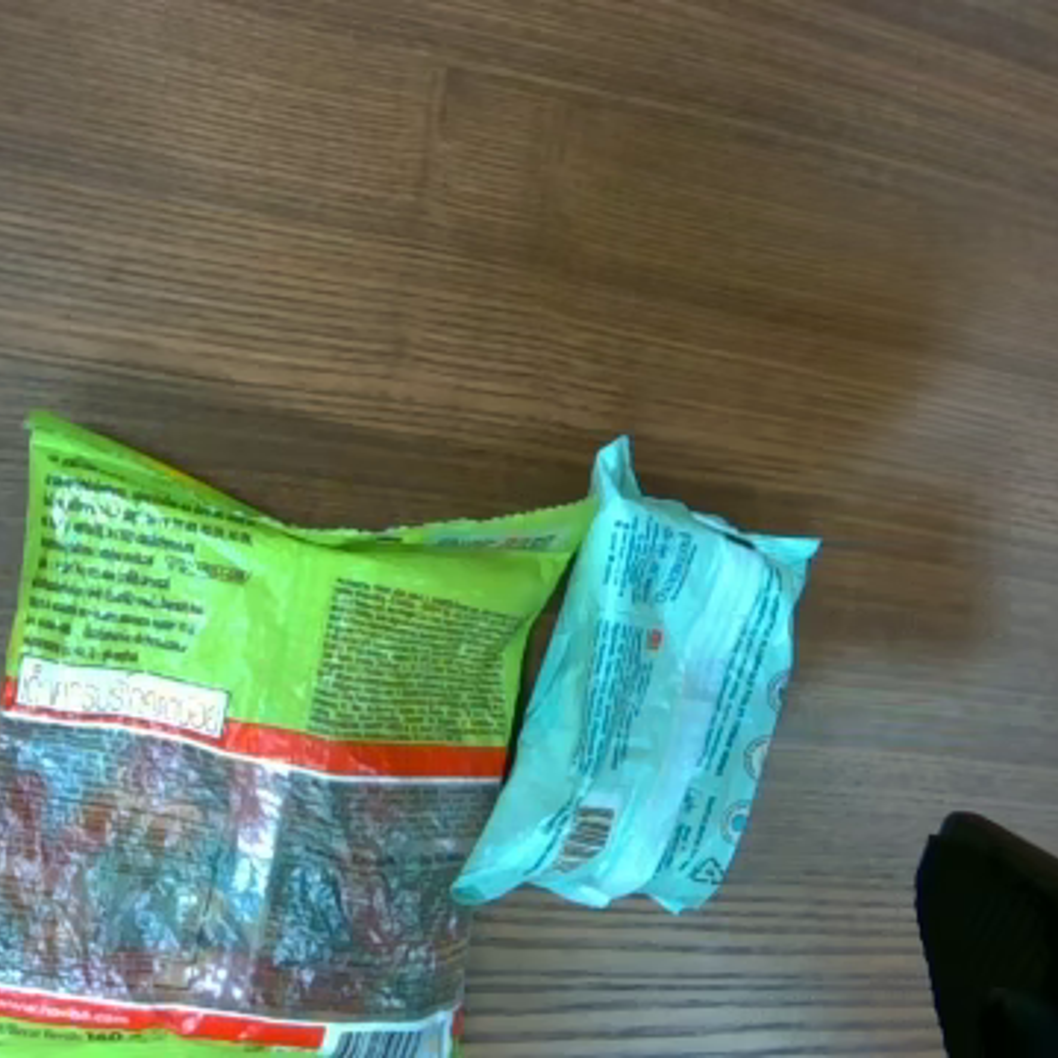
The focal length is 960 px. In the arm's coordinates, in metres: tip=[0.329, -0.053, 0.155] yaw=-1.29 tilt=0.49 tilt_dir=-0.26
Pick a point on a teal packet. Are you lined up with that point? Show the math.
Teal packet: pixel (627, 797)
Where the gripper would land: (291, 650)
Error right in the picture ≈ 0.086 m
Error up in the picture ≈ -0.040 m
Picture right, in the arm's axes = (cos(yaw), sin(yaw)) = (cos(-1.29), sin(-1.29)) = (0.277, -0.961)
Picture up, in the arm's axes = (-sin(yaw), cos(yaw)) = (0.961, 0.277)
Move = error right × picture right + error up × picture up = 0.086 × (0.277, -0.961) + (-0.040) × (0.961, 0.277) = (-0.015, -0.094) m
New position = tip + move = (0.329, -0.053) + (-0.015, -0.094) = (0.314, -0.147) m
Length of the move = √((-0.015)² + (-0.094)²) = 0.095 m
Lined up (within 0.02 m)? 0.095 ≥ 0.02, so no
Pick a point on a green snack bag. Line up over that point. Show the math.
Green snack bag: pixel (260, 674)
Where the gripper would land: (291, 650)
Error right in the picture ≈ -0.007 m
Error up in the picture ≈ -0.006 m
Picture right, in the arm's axes = (cos(yaw), sin(yaw)) = (cos(-1.29), sin(-1.29)) = (0.277, -0.961)
Picture up, in the arm's axes = (-sin(yaw), cos(yaw)) = (0.961, 0.277)
Move = error right × picture right + error up × picture up = -0.007 × (0.277, -0.961) + (-0.006) × (0.961, 0.277) = (-0.008, 0.005) m
New position = tip + move = (0.329, -0.053) + (-0.008, 0.005) = (0.321, -0.048) m
Length of the move = √((-0.008)² + 0.005²) = 0.009 m
Lined up before the move (within 0.02 m)? 0.009 < 0.02, so yes
